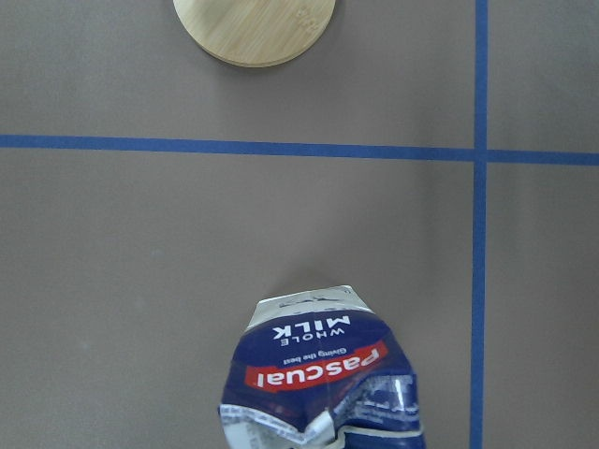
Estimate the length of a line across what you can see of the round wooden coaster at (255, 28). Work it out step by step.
Real size ≈ 10.1 cm
Edge pixels: (189, 34), (322, 34)
Size in pixels = 322 - 189 = 133 px
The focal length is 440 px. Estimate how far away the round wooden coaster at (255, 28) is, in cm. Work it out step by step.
Depth = focal length · real size / size in pixels = 440 · 10.1 / 133 = 33.4 cm
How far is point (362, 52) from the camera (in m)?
0.344
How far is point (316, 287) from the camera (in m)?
0.339
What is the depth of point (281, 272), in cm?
33.8
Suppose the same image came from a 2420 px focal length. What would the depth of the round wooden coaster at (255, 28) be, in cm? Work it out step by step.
Depth = focal length · real size / size in pixels = 2420 · 10.1 / 133 = 183.8 cm
